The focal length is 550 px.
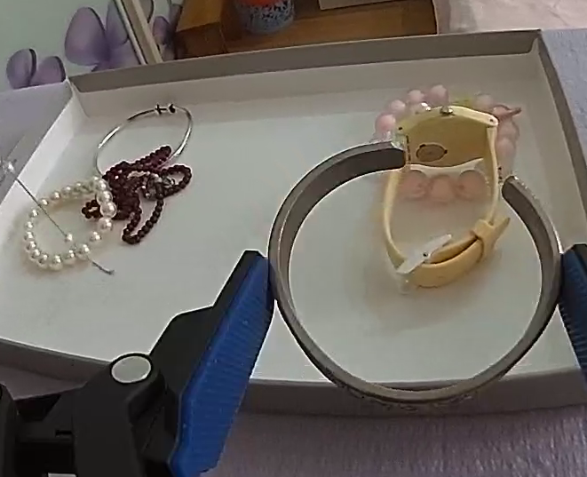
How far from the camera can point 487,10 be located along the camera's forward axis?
90.7 cm

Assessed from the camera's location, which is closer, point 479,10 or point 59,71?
point 479,10

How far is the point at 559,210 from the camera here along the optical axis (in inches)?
8.89

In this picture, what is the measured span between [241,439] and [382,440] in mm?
55

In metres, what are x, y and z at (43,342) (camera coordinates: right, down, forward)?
(-0.132, 0.059, 0.263)

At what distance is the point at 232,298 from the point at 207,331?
0.011 metres

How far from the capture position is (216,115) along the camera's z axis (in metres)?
0.344

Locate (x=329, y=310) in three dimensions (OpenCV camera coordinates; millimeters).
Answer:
(14, 31, 235)

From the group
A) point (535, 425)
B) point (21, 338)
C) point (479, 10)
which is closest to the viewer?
point (535, 425)

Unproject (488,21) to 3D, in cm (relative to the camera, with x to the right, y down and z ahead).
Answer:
(34.5, -38.5, 88.1)

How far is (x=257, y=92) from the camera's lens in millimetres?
341

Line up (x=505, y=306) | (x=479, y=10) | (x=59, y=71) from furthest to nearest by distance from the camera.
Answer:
(x=59, y=71) > (x=479, y=10) > (x=505, y=306)

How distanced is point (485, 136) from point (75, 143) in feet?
0.919

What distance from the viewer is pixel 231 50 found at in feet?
6.219

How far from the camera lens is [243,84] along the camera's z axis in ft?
1.120

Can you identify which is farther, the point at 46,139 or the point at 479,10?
the point at 479,10

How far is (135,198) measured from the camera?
12.03 inches

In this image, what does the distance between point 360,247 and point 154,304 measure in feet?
0.341

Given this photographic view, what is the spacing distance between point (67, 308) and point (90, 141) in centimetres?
13.9

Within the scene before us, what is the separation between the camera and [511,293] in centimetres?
21.3

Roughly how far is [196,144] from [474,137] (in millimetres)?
172

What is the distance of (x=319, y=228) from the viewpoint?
0.265 meters

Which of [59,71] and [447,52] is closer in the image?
[447,52]
